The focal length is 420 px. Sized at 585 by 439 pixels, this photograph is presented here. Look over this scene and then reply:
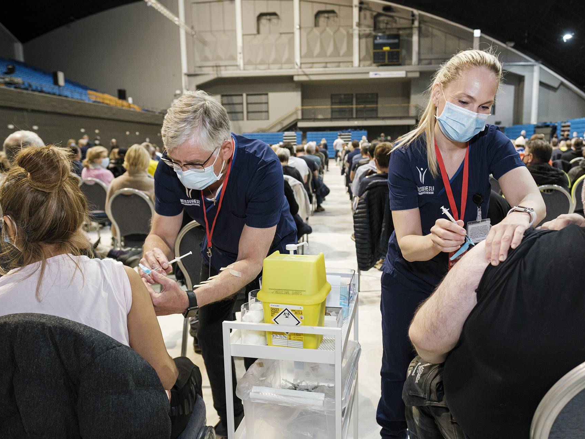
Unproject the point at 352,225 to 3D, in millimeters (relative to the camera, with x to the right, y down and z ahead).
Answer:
(968, 91, 6676)

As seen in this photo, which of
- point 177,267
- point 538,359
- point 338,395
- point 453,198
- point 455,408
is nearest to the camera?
point 538,359

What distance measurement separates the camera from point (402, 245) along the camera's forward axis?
4.50ft

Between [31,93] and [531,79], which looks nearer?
[31,93]

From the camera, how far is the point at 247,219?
5.03 feet

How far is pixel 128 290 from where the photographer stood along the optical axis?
103cm

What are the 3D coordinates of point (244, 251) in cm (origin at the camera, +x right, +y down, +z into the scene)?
(-18, 12, 154)

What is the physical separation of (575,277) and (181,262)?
186 centimetres

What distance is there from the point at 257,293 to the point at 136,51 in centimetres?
2343

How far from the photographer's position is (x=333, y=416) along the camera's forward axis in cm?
122

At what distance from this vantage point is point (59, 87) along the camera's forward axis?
16749 mm

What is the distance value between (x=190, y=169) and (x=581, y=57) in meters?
22.2

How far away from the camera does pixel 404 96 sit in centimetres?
2143

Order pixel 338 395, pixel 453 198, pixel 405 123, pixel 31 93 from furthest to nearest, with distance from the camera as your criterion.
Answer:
pixel 405 123
pixel 31 93
pixel 453 198
pixel 338 395

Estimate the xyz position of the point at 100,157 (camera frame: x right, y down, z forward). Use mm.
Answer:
(-2426, -786, 5320)

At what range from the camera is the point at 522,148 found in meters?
8.06

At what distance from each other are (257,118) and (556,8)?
1388 cm

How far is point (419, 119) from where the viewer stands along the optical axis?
5.15ft

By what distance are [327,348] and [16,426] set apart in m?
0.72

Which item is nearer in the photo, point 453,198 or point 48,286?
point 48,286

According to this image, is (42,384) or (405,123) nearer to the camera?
(42,384)

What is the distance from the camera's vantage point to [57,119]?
13111 millimetres

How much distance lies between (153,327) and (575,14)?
64.5ft
